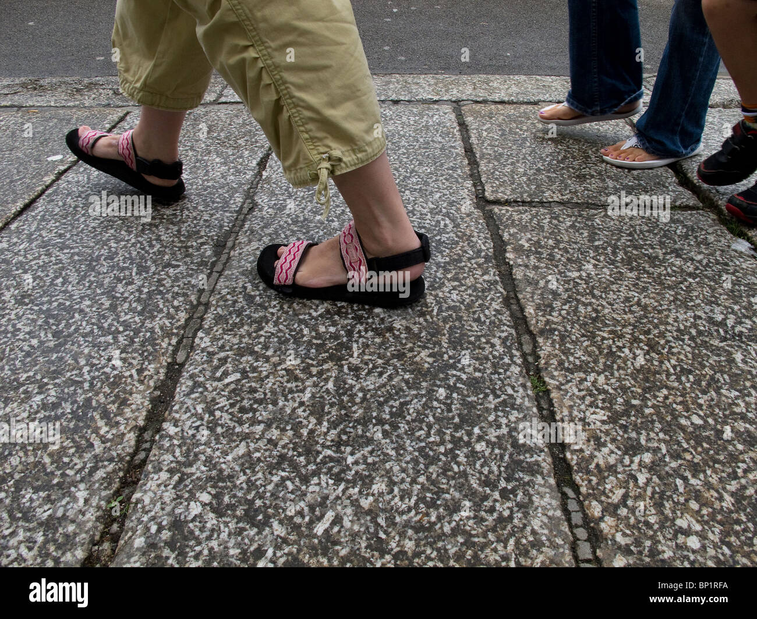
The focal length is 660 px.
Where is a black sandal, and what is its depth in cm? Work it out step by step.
Pixel: (357, 268)
Endpoints: (257, 268), (423, 278)
Size in the image = √((423 - 257)² + (278 - 268)²) = 166 px
Real size ≈ 25.7 cm
Depth = focal length × real size / size in the image = 660 × 25.7 / 166 = 102.2 cm
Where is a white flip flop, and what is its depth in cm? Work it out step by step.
Pixel: (587, 118)
Endpoints: (539, 118), (643, 107)
Size in the image = √((643 - 539)² + (118 - 107)²) = 105 px
Real size ≈ 24.9 cm
Depth = focal length × real size / size in the image = 660 × 24.9 / 105 = 156.5 cm
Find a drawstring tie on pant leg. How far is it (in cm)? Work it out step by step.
Pixel: (324, 179)
Endpoints: (321, 218), (330, 150)
Size in the image = √((330 - 321)² + (218 - 150)²) = 69 px
Real size ≈ 8.8 cm
Depth = focal length × real size / size in the image = 660 × 8.8 / 69 = 84.2 cm
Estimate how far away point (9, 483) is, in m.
0.799
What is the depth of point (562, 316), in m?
1.012
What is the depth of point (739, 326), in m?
0.990
